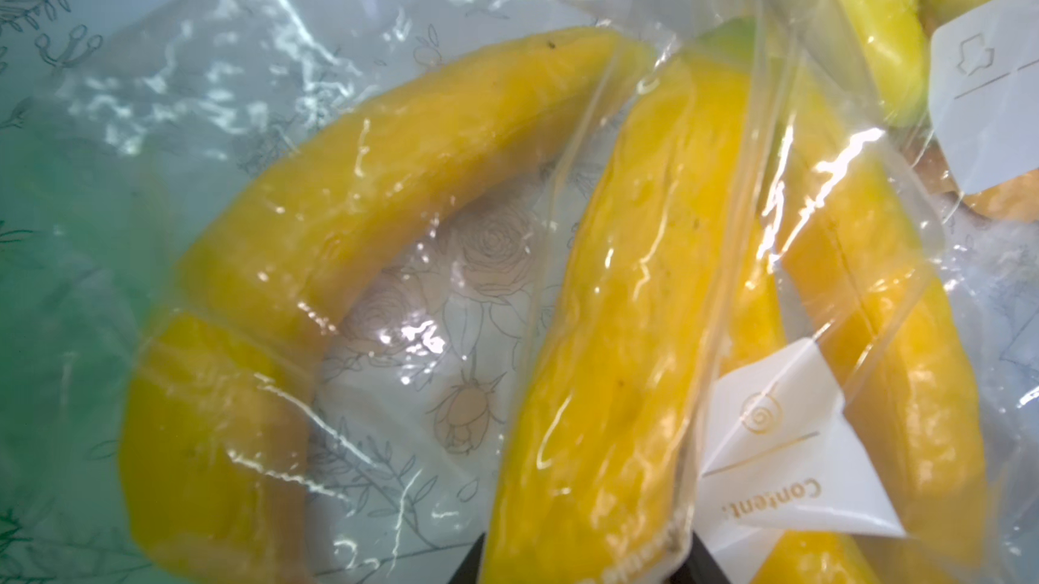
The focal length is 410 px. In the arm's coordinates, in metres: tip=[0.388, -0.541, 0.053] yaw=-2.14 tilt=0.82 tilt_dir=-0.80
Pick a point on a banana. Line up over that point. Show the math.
Banana: at (427, 142)
Going straight down, the gripper lands at: (557, 531)
Offset right in the picture ≈ -0.046 m
Offset up in the picture ≈ 0.103 m
Picture right, in the arm's axes = (cos(yaw), sin(yaw)) = (cos(-2.14), sin(-2.14)) = (-0.539, -0.842)
Picture up, in the arm's axes = (-sin(yaw), cos(yaw)) = (0.842, -0.539)
Move = offset right * picture right + offset up * picture up = -0.046 * (-0.539, -0.842) + 0.103 * (0.842, -0.539) = (0.112, -0.017) m
New position = tip + move = (0.388, -0.541) + (0.112, -0.017) = (0.500, -0.558) m
Distance to move = sqrt(0.112^2 + (-0.017)^2) = 0.113 m
Lined up before the move (within 0.02 m)? 0.113 >= 0.02, so no
